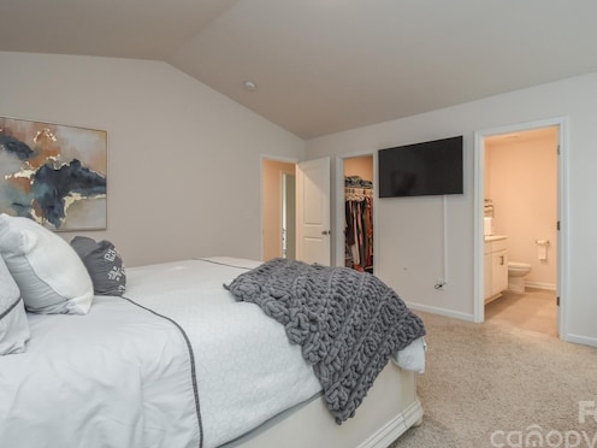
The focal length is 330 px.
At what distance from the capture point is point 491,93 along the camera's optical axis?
3016 millimetres

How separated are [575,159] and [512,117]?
649mm

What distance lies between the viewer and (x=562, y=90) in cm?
265

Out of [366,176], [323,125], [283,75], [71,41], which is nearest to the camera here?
[71,41]

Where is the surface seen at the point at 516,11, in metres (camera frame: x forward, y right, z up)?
(2.13, 1.50, 1.45)

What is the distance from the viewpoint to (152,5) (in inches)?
96.8

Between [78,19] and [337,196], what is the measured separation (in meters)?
3.19

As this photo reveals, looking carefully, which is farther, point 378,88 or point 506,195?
point 506,195

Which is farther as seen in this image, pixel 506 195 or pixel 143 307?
pixel 506 195

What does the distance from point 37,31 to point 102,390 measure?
2.89 m

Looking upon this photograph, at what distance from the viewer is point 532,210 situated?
463cm

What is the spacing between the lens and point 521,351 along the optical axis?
2528 mm

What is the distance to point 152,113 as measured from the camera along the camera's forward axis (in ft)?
11.6

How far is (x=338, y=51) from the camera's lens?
2.89 m

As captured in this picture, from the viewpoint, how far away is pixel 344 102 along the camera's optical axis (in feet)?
12.2

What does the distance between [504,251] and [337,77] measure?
293cm

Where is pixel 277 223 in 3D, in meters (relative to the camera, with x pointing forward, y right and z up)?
(5.87, -0.35, 0.02)

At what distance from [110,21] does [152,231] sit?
75.0 inches

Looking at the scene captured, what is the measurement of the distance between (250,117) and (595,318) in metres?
4.11

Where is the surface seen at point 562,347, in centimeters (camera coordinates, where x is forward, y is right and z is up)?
(258, 214, -100)

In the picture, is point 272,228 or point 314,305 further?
point 272,228

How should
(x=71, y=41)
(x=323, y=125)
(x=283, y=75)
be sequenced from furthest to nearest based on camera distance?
(x=323, y=125) → (x=283, y=75) → (x=71, y=41)

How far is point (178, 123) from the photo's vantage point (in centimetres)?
373
